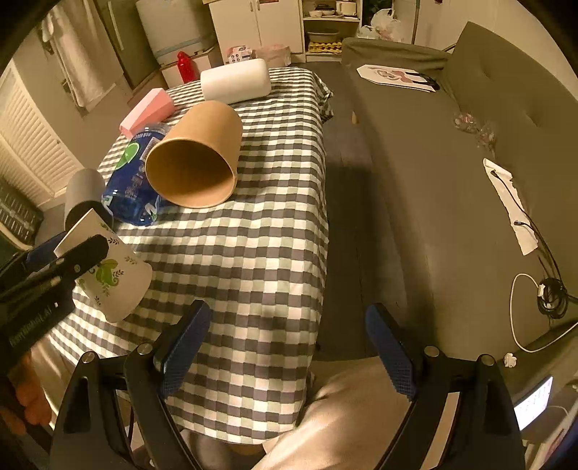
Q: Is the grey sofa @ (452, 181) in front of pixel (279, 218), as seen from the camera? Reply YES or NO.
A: NO
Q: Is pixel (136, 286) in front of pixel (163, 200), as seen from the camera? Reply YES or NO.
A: YES
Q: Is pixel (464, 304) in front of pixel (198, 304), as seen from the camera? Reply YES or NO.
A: NO
